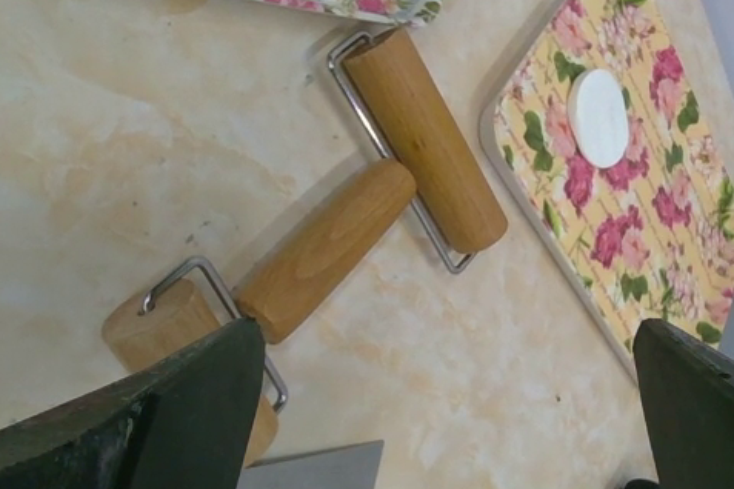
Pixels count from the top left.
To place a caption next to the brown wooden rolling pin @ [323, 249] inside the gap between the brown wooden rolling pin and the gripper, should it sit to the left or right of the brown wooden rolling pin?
Right.

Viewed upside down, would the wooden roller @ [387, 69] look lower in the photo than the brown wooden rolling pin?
Yes.

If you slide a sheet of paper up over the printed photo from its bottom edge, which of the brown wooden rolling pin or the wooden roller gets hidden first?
The brown wooden rolling pin.

